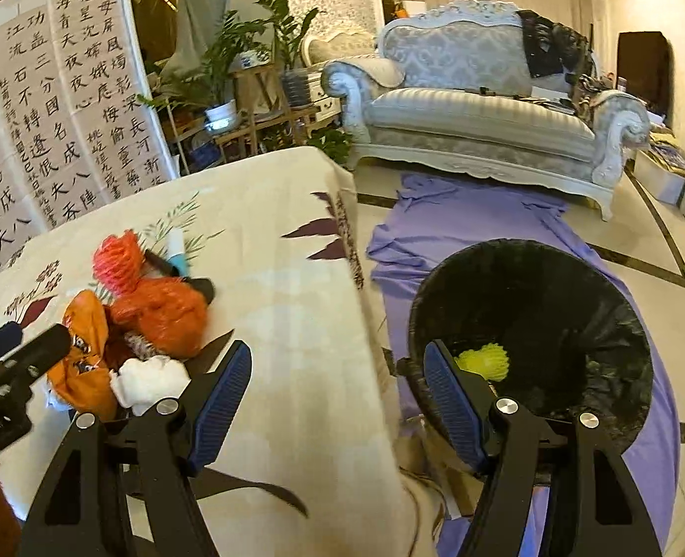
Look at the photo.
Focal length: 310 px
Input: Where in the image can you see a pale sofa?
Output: [477, 112]
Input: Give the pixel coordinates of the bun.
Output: not in the image
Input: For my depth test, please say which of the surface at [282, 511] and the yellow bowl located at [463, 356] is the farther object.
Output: not in the image
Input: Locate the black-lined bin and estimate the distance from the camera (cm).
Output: [560, 394], 26 centimeters
